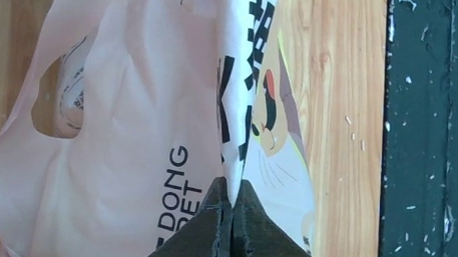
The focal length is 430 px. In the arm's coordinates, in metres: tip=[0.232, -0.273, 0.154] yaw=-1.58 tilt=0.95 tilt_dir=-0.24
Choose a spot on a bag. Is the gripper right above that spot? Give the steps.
Bag: pixel (176, 113)
Going straight down, the gripper lands at: (164, 168)
Offset right in the image ~ -0.020 m (measured parallel to the ground, though from here the point appears right of the landing spot)
Offset up in the image ~ 0.026 m
Image right, in the arm's axes = (cos(yaw), sin(yaw)) = (cos(-1.58), sin(-1.58)) = (-0.009, -1.000)
Image up, in the arm's axes = (-sin(yaw), cos(yaw)) = (1.000, -0.009)
Move = offset right * image right + offset up * image up = -0.020 * (-0.009, -1.000) + 0.026 * (1.000, -0.009) = (0.026, 0.020) m
Target = tip + move = (0.232, -0.273) + (0.026, 0.020) = (0.258, -0.253) m
Length of the move = sqrt(0.026**2 + 0.020**2) = 0.033 m
Lined up (within 0.02 m)? 0.033 >= 0.02, so no
